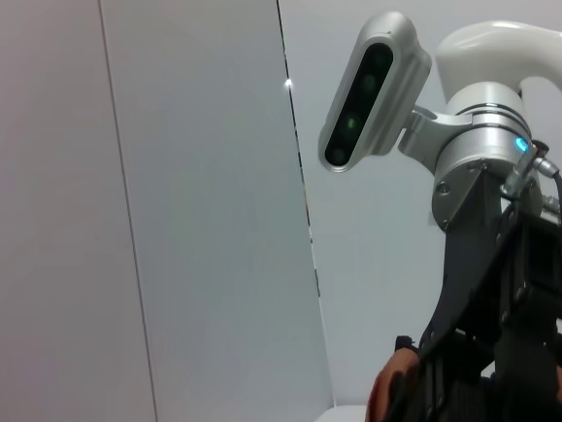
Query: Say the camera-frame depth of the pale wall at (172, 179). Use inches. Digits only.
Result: 25.2
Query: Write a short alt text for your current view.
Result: A robot arm with a camera and black gripper against pale panels.
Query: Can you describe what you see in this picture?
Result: A white robot arm with a silver camera bar and a black gripper hangs in front of pale, plain panels, with something brownish-orange partly visible behind the gripper at the bottom.
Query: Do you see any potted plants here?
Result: No, there are none in view.
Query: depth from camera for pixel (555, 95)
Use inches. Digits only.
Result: 30.7
